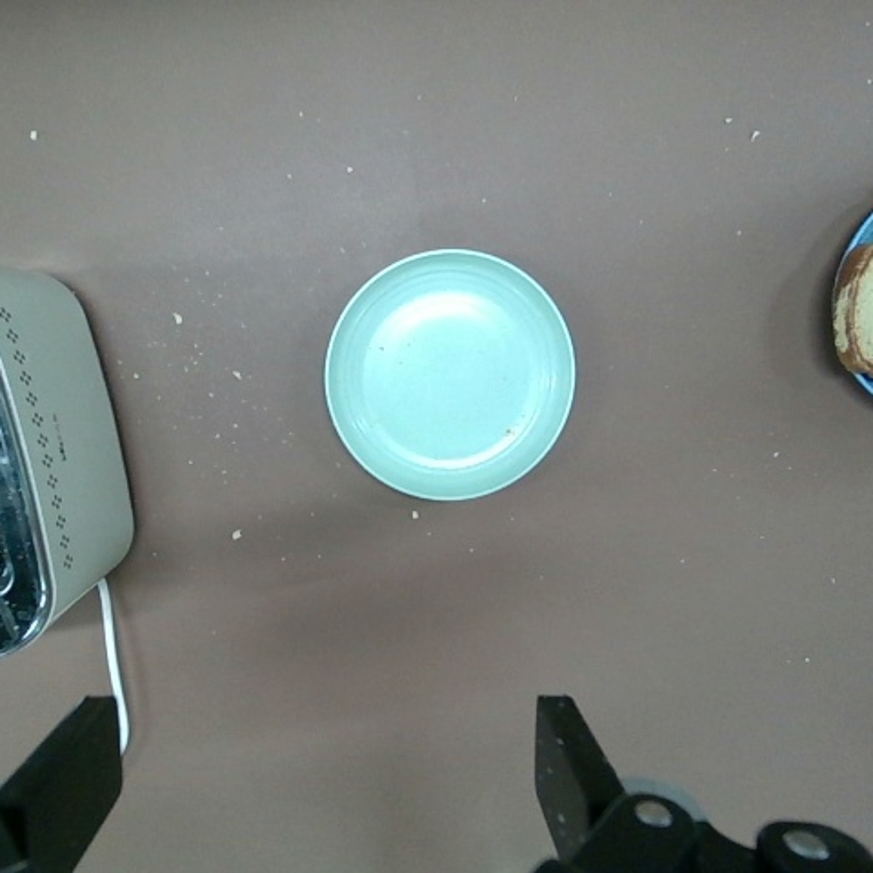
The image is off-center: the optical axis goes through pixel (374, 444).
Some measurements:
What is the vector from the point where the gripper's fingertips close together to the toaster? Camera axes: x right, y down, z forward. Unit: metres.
(-0.198, -0.079, 0.301)
